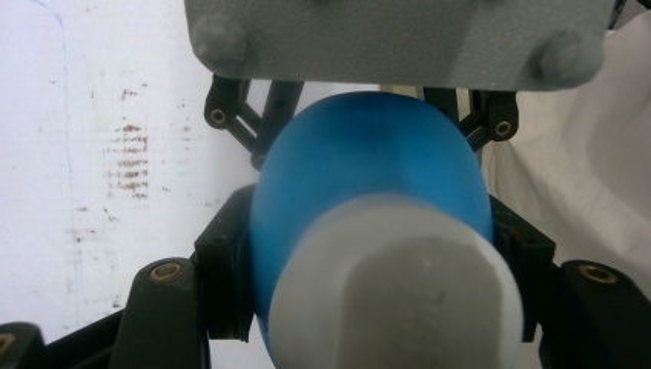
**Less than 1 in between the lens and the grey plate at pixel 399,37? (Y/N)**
N.

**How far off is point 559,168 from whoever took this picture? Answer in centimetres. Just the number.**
36.0

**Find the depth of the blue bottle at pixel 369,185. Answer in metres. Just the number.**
0.070

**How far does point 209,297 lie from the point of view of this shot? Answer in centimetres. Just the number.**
7.6

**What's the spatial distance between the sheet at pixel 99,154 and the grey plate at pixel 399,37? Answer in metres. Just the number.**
0.355

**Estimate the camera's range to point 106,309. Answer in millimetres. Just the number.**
340

